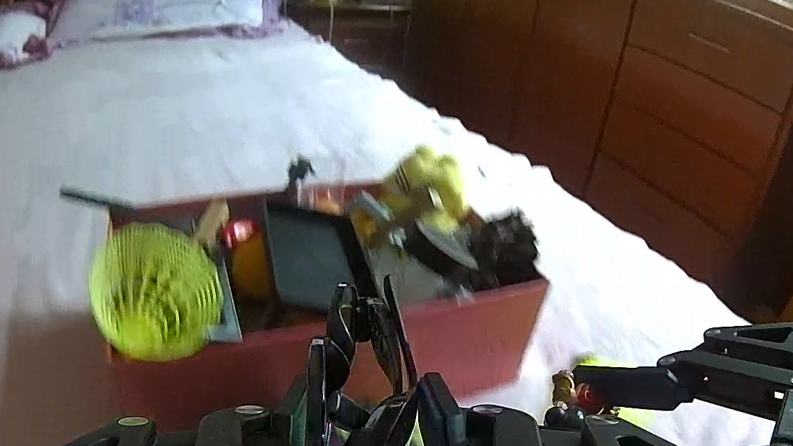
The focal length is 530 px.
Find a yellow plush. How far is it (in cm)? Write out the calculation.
Location: (424, 168)
Edge pixels: (391, 173), (464, 198)
Size in pixels = sqrt((464 - 391)^2 + (198 - 173)^2) = 77 px
Actual size ≈ 6.1 cm
Depth = focal length * actual size / size in pixels = 530 * 6.1 / 77 = 42.0 cm
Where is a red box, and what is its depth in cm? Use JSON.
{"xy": [471, 341], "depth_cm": 33.7}
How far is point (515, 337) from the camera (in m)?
0.355
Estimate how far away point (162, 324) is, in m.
0.241
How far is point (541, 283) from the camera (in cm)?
33.8
